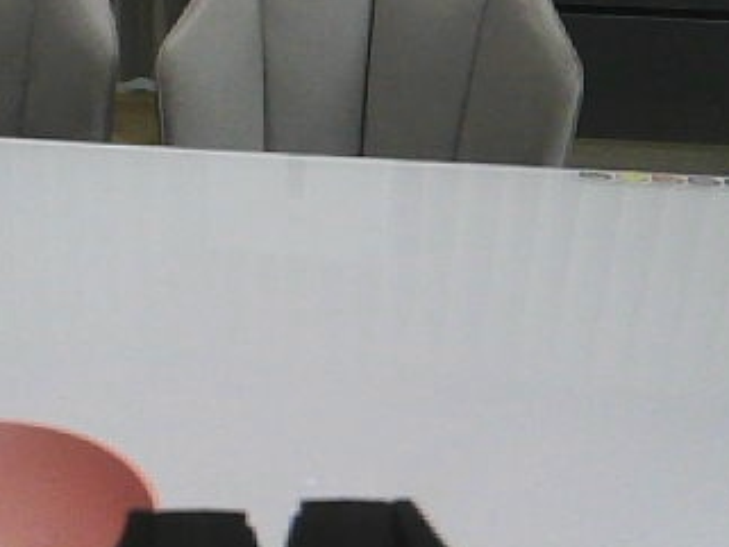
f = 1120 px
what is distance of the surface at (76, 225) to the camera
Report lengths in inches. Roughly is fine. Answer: 29 inches
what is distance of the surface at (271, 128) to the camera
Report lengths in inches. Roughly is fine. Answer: 52 inches
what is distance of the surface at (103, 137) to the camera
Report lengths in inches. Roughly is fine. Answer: 51 inches
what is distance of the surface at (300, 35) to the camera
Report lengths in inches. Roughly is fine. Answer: 52 inches
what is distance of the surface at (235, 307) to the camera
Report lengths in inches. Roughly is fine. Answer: 25 inches
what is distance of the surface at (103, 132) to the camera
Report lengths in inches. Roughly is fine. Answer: 51 inches
